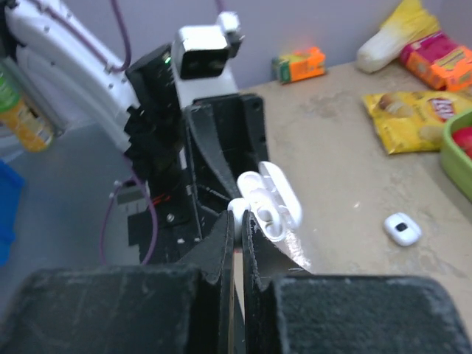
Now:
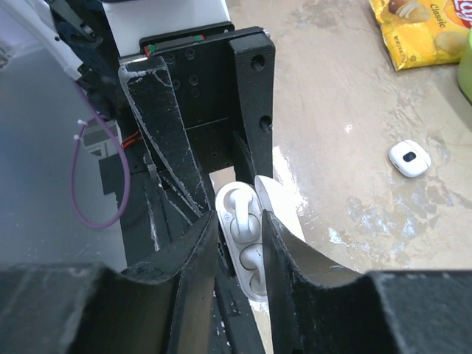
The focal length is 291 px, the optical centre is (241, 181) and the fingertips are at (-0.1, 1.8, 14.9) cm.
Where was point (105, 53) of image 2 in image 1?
[159, 135]
